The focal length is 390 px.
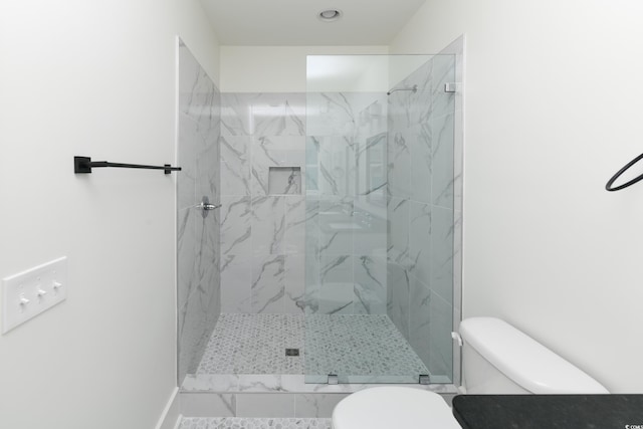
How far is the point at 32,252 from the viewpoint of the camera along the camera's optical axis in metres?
0.90

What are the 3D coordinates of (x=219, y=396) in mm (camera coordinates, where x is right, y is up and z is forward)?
(-543, -969, 2061)

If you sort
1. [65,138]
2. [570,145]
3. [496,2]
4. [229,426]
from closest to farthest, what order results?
1. [65,138]
2. [570,145]
3. [496,2]
4. [229,426]

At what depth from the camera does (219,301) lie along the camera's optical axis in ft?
11.0

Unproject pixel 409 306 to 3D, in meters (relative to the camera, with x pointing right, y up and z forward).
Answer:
(0.54, -0.56, 2.36)

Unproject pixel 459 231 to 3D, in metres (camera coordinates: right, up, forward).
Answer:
(0.72, -0.09, 2.03)

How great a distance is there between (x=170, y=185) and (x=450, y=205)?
1.45m

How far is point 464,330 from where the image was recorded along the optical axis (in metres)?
1.47

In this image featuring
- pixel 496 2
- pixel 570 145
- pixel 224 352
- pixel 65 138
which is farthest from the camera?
pixel 224 352

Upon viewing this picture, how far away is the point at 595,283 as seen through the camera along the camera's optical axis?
1141 mm

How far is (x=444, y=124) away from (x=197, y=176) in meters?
1.52

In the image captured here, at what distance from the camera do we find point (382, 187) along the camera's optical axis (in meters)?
2.25

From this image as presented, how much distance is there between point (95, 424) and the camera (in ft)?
3.97

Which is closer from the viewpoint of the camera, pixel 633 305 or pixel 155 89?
pixel 633 305

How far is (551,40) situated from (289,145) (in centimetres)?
227

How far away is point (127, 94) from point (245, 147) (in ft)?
6.35

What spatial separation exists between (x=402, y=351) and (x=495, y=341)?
3.31 feet

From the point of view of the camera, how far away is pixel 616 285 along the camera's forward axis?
1066 mm

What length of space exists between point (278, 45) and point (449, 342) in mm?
2644

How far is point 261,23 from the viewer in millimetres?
2789

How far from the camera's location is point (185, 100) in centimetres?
213

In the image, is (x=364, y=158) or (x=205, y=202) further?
(x=205, y=202)

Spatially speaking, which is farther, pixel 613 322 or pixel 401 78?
pixel 401 78
